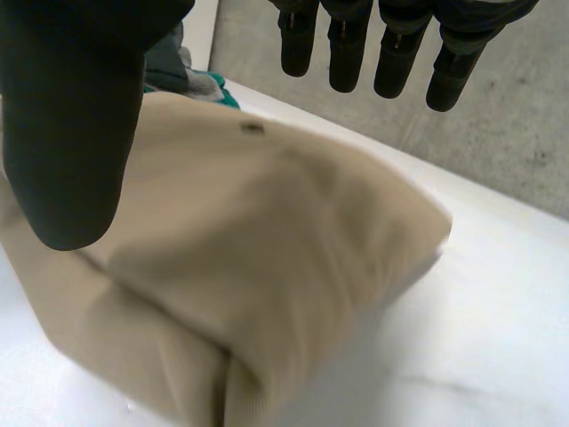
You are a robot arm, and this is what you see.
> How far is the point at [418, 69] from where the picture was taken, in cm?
58.1 cm
